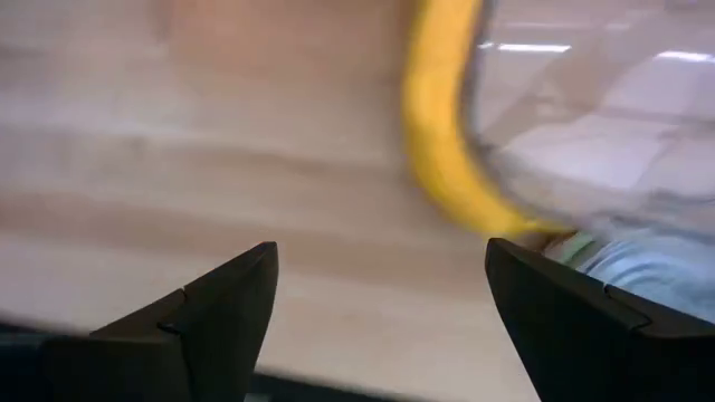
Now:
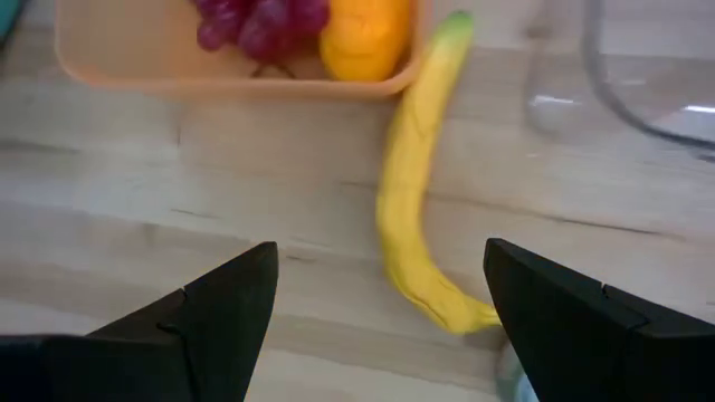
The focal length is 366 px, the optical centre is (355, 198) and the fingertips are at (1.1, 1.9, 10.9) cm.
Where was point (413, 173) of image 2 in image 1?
[448, 46]
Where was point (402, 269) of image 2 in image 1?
[434, 165]
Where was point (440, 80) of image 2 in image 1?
out of view
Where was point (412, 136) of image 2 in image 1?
[447, 5]
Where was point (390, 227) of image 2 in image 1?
[420, 114]
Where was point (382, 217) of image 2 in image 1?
[410, 103]
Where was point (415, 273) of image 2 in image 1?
[448, 170]
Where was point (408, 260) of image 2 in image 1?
[441, 154]
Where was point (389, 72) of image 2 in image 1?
out of view
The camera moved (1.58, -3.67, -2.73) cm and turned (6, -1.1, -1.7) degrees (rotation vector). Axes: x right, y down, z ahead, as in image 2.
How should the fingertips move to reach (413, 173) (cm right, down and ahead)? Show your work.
In image 1: (448, 46)
Lens distortion: small
Corrected for the turn = (448, 46) rotated by (-6, 1.1, 1.7) degrees = (456, 91)
Shift in y = 91 - 173 = -82 px
Pixels from centre = 91 - 198 = -107 px
Depth = (focal length * move down - pixels from centre * move ahead) / shift = (366 * (-3.67) - (-107) * (-2.73)) / (-82) = (-1343.22 - 292.11) / (-82) = -1635.33 / (-82) = 19.9 cm
Right of the camera = (x - centre x) * depth / focal length = (413 - 355) * 19.9 / 366 = 3.2 cm
Down from the camera = (y - centre y) * depth / focal length = (173 - 198) * 19.9 / 366 = -1.4 cm
From the fingertips = (right, down, depth) - fingertips = (3.2, -1.4, 19.9) - (1.1, 1.9, 10.9) = (2.1, -3.3, 9.0) cm
Between the fingers? no
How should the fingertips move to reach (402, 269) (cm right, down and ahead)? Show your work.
In image 1: (434, 165)
Lens distortion: small
Corrected for the turn = (434, 165) rotated by (-6, 1.1, 1.7) degrees = (441, 206)
Shift in y = 206 - 269 = -63 px
Pixels from centre = 206 - 198 = 8 px
Depth = (focal length * move down - pixels from centre * move ahead) / shift = (366 * (-3.67) - 8 * (-2.73)) / (-63) = (-1343.22 - (-21.84)) / (-63) = -1321.38 / (-63) = 21.0 cm
Right of the camera = (x - centre x) * depth / focal length = (402 - 355) * 21.0 / 366 = 2.7 cm
Down from the camera = (y - centre y) * depth / focal length = (269 - 198) * 21.0 / 366 = 4.1 cm
From the fingertips = (right, down, depth) - fingertips = (2.7, 4.1, 21.0) - (1.1, 1.9, 10.9) = (1.6, 2.2, 10.1) cm
Between the fingers? no
